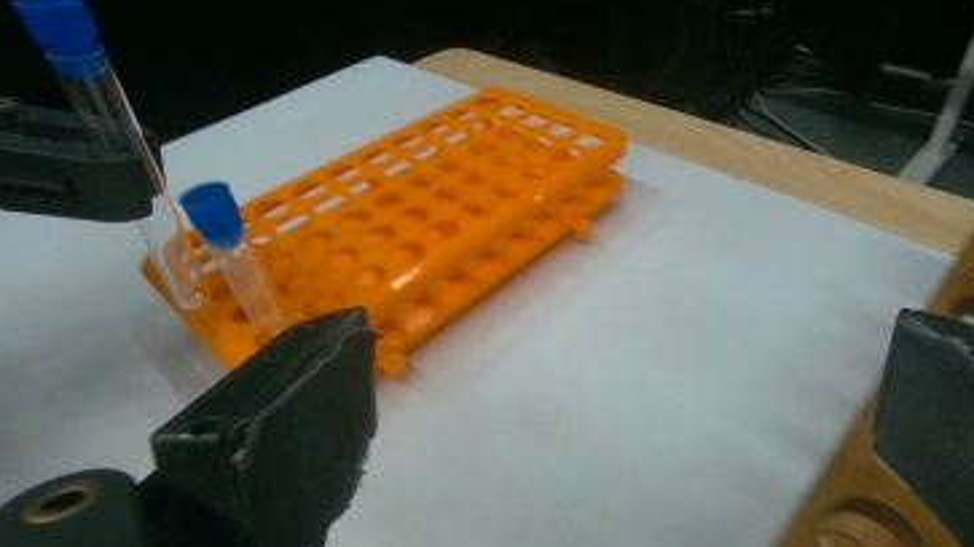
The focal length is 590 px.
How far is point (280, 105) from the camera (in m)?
0.517
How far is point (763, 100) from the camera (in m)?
1.846
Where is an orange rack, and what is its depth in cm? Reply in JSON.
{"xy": [393, 234], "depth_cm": 29.1}
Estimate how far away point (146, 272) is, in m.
0.279
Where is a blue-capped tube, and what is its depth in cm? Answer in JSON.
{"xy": [55, 14], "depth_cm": 15.6}
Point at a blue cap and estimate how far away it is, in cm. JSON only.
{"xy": [207, 205], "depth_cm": 19.2}
